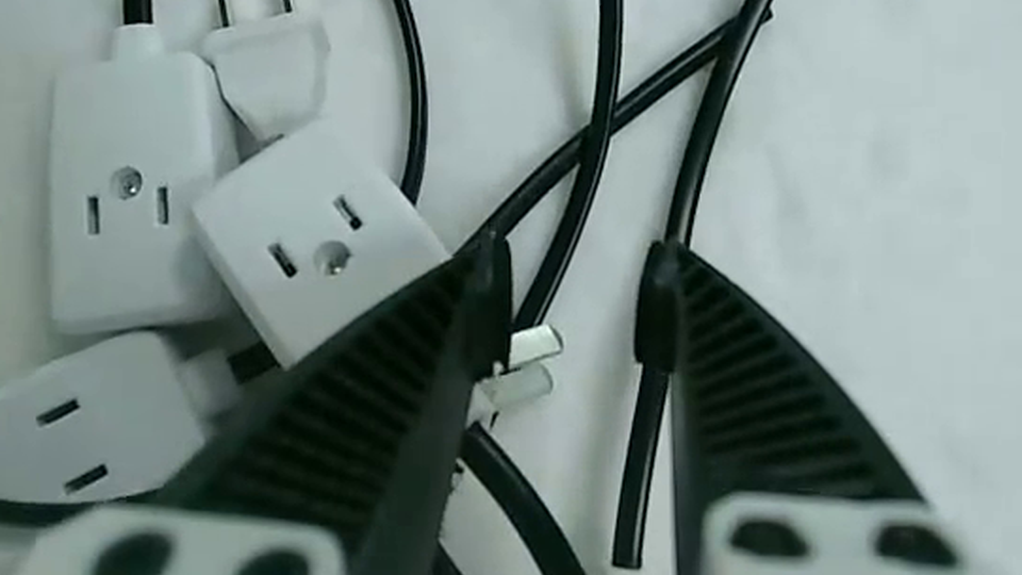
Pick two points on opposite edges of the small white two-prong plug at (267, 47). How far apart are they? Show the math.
Real size ~ 2.2 cm
Edge pixels: (216, 73), (319, 21)
Apparent size = sqrt((319 - 216)**2 + (73 - 21)**2) = 115 px
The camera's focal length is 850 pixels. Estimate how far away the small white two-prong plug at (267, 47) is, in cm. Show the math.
Distance = focal length * real size / apparent size = 850 * 2.2 / 115 = 16.3 cm
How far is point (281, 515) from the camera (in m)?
0.080
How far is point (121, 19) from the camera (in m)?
0.181
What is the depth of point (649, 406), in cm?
16.4
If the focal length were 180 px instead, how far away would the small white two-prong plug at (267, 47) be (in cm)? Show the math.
Distance = focal length * real size / apparent size = 180 * 2.2 / 115 = 3.4 cm
